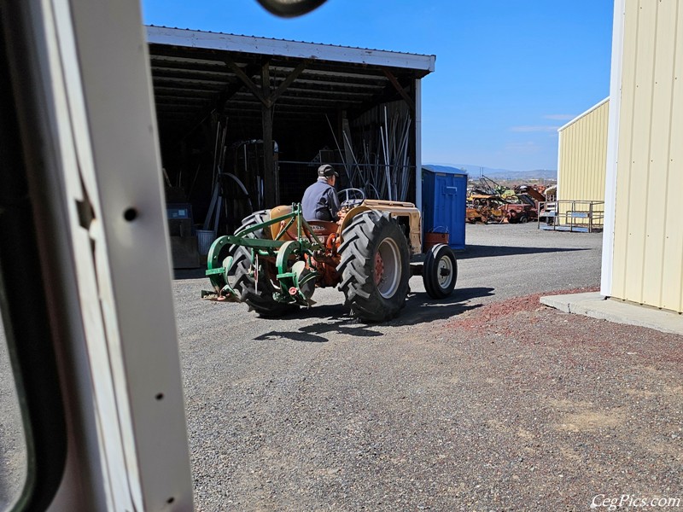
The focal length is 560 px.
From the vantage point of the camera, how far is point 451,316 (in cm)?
613

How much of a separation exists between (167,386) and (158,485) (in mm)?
165

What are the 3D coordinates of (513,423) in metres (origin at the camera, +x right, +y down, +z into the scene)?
(1.00, 0.98, 3.27)

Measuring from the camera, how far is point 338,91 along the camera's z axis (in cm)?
1502

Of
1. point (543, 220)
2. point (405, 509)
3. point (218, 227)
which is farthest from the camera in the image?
point (543, 220)

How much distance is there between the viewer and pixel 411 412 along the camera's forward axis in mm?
3482

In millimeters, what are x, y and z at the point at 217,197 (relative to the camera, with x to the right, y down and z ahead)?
(-3146, -1481, 14195)

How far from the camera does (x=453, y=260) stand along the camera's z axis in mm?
7633

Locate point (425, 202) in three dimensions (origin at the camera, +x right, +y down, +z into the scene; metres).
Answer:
(2.14, -1.36, 14.25)

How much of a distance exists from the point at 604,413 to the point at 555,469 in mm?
815

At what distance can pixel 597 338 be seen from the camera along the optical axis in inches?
190

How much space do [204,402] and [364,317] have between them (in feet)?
8.01

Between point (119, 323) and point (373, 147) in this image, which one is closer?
point (119, 323)

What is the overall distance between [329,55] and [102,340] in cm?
1170

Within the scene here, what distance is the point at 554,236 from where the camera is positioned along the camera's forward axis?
19484 millimetres

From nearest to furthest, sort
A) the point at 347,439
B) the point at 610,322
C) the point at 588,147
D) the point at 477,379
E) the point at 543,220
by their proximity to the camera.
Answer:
1. the point at 347,439
2. the point at 477,379
3. the point at 610,322
4. the point at 588,147
5. the point at 543,220

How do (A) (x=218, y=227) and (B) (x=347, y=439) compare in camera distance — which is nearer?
(B) (x=347, y=439)

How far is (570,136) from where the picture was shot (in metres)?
24.3

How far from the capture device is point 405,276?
21.4ft

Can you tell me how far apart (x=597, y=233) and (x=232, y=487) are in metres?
20.6

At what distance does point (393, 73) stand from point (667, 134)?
8734mm

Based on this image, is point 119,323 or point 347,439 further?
point 347,439

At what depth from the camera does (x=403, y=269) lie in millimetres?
6516
